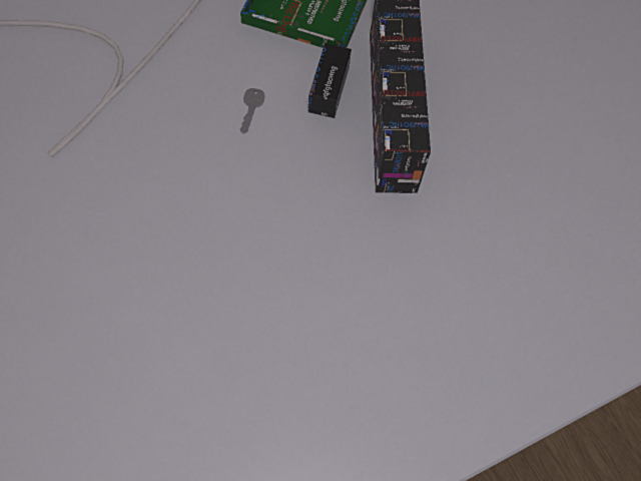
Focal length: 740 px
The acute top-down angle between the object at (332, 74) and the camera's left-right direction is 76 deg.
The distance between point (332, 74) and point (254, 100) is 7.5 centimeters.
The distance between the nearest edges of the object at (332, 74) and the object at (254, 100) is 4.2 centimeters.
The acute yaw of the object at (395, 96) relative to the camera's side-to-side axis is 90 deg.
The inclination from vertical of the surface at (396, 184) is 0 deg.
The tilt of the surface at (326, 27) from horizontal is 0 deg.
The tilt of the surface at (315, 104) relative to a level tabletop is 90 deg.
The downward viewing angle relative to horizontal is 64 deg.
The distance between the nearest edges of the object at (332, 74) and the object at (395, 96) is 2.0 centimeters.
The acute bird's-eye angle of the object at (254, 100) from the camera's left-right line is 77 deg.
